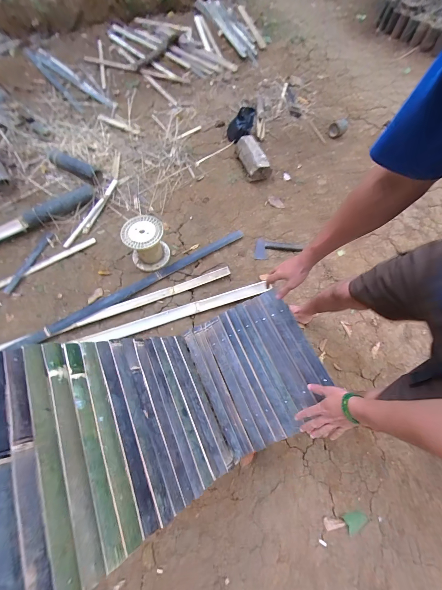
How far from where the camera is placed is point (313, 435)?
2.033 ft

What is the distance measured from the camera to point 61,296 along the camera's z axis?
1.255m

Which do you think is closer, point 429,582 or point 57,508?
point 57,508

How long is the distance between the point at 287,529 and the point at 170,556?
0.415 metres

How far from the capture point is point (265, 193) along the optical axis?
1.571m

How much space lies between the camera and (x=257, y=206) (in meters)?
1.529

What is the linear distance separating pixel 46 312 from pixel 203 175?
3.988 feet

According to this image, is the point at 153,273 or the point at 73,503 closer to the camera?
the point at 73,503

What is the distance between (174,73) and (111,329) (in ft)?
7.789

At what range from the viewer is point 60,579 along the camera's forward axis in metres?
0.353

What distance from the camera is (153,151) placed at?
167.2 centimetres

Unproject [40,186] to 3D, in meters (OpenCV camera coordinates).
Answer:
(-1.122, -0.672, 1.537)

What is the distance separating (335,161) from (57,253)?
1.819 meters

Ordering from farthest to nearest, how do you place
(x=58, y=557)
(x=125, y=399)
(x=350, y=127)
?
(x=350, y=127)
(x=125, y=399)
(x=58, y=557)

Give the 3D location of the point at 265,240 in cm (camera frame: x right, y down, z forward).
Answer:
(24.9, -30.7, 139.9)

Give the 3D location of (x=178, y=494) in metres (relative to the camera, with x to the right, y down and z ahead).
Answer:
(-0.092, 0.427, 0.530)

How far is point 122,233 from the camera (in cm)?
118.9

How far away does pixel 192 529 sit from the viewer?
2.867 ft

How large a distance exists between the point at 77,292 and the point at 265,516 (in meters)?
1.274

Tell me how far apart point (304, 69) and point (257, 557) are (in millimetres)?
3183

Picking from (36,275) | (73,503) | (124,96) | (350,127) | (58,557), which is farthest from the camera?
(124,96)

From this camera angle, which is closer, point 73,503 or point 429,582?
point 73,503

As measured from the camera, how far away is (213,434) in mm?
693
